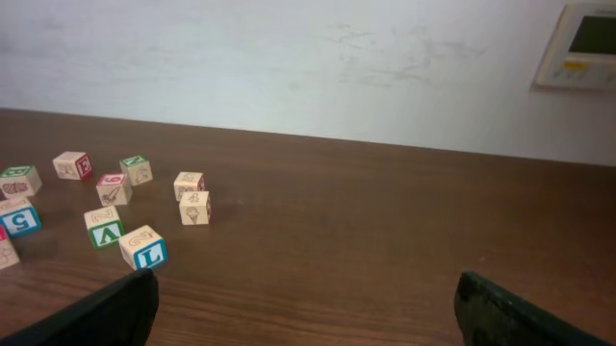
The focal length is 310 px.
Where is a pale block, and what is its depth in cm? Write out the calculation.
Pixel: (195, 205)
Edge pixels: (194, 192), (196, 224)
Apparent size = sqrt((196 - 194)**2 + (224 - 192)**2) = 32 px
Actual size ~ 3.8 cm
Depth = focal length * actual size / apparent size = 310 * 3.8 / 32 = 36.8 cm
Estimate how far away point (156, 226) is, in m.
0.37
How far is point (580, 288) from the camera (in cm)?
32.8
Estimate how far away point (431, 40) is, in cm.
52.4
